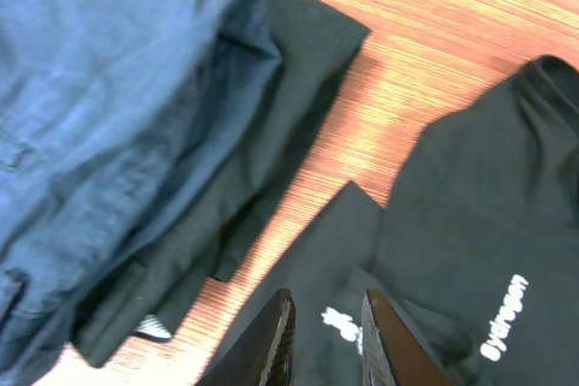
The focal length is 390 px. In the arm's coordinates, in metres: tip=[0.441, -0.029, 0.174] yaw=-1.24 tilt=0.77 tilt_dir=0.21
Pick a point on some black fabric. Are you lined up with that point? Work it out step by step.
Black fabric: at (200, 253)
Going straight down, the gripper lands at: (299, 299)
Error right in the image ≈ -0.059 m
Error up in the image ≈ 0.025 m
Image right, in the arm's axes = (cos(yaw), sin(yaw)) = (cos(-1.24), sin(-1.24)) = (0.325, -0.946)
Image up, in the arm's axes = (-sin(yaw), cos(yaw)) = (0.946, 0.325)
Move = error right · image right + error up · image up = -0.059 · (0.325, -0.946) + 0.025 · (0.946, 0.325) = (0.004, 0.064) m
Target = tip + move = (0.441, -0.029) + (0.004, 0.064) = (0.445, 0.035) m
Distance to move = √(0.004² + 0.064²) = 0.064 m
Lined up (within 0.02 m)? 0.064 ≥ 0.02, so no
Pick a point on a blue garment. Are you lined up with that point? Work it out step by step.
Blue garment: at (113, 59)
Going straight down, the gripper lands at: (299, 299)
Error right in the image ≈ -0.098 m
Error up in the image ≈ 0.110 m
Image right, in the arm's axes = (cos(yaw), sin(yaw)) = (cos(-1.24), sin(-1.24)) = (0.325, -0.946)
Image up, in the arm's axes = (-sin(yaw), cos(yaw)) = (0.946, 0.325)
Move = error right · image right + error up · image up = -0.098 · (0.325, -0.946) + 0.110 · (0.946, 0.325) = (0.072, 0.128) m
Target = tip + move = (0.441, -0.029) + (0.072, 0.128) = (0.513, 0.099) m
Distance to move = √(0.072² + 0.128²) = 0.147 m
Lined up (within 0.02 m)? 0.147 ≥ 0.02, so no
